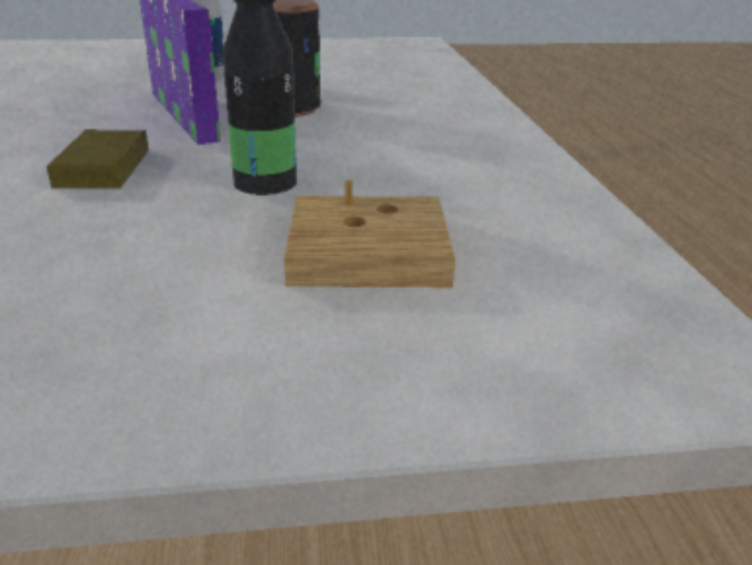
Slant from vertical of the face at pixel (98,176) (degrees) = 1
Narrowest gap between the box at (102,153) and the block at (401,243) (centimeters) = 15
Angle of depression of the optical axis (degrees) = 32
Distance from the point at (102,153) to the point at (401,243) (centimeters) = 28
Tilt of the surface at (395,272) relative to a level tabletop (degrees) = 90
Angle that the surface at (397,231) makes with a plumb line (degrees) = 90
